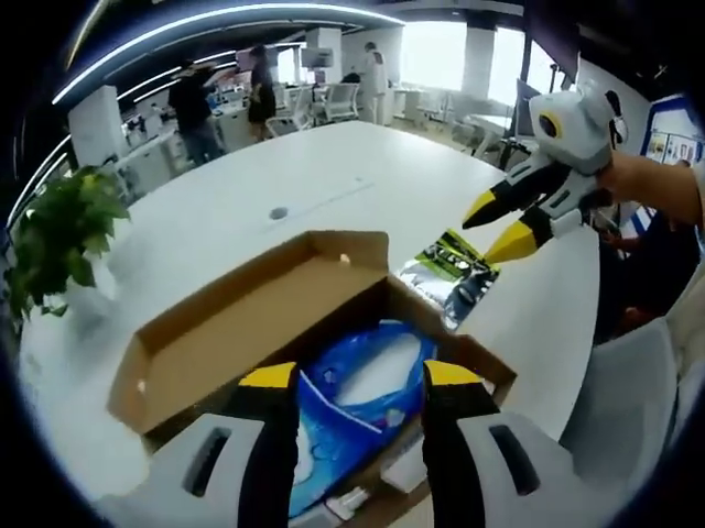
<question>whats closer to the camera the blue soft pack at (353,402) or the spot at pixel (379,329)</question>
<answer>the blue soft pack at (353,402)</answer>
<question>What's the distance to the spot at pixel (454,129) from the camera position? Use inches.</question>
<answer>84.9 inches</answer>
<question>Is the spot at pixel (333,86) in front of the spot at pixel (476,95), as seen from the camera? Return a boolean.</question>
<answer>true</answer>
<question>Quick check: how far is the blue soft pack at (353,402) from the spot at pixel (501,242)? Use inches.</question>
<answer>7.2 inches</answer>
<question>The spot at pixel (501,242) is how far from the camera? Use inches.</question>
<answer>6.5 inches</answer>
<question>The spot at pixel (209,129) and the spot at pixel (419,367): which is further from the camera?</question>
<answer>the spot at pixel (209,129)</answer>
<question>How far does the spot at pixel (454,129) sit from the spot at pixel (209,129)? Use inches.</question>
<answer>103.8 inches</answer>
